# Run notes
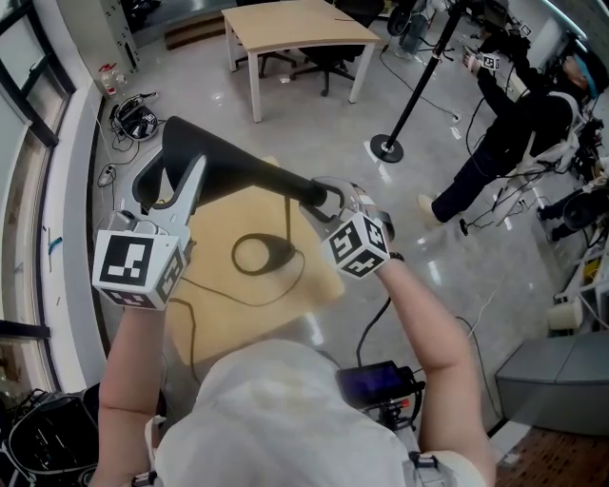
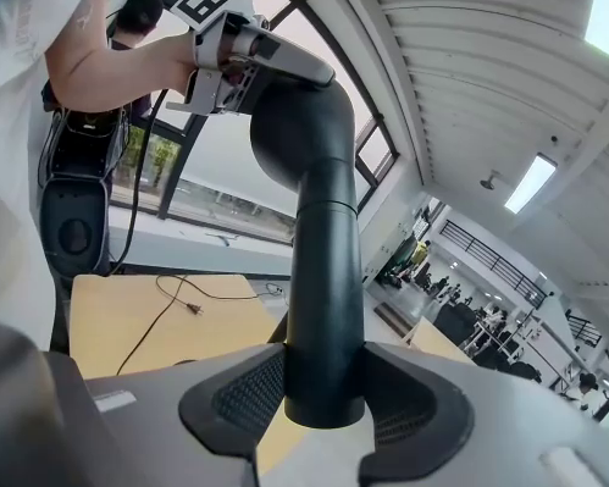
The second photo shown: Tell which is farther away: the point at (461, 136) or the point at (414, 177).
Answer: The point at (414, 177).
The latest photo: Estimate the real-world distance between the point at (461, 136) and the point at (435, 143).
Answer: 0.56 metres.
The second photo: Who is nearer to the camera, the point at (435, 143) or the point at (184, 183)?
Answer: The point at (184, 183).
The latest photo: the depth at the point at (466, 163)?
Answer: 1.97 metres.
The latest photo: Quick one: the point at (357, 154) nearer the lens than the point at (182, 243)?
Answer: No.
